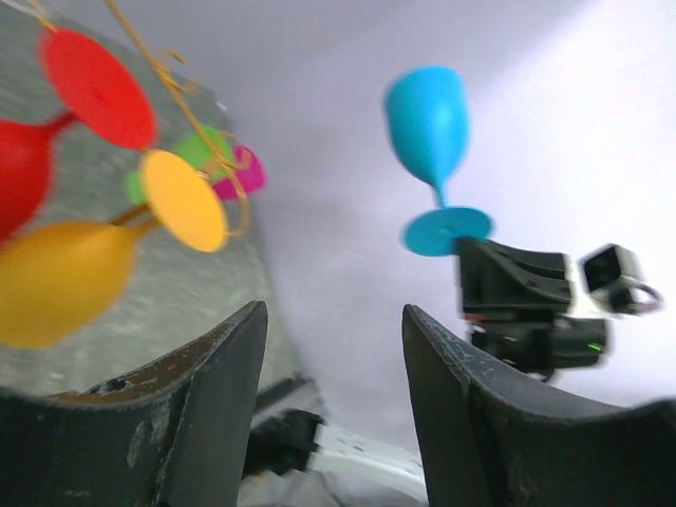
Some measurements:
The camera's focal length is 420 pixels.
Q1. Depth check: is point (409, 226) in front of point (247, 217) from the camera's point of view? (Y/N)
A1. Y

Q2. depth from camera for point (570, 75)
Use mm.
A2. roughly 741 mm

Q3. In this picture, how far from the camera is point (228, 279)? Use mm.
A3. roughly 826 mm

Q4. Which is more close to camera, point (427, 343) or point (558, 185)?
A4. point (427, 343)

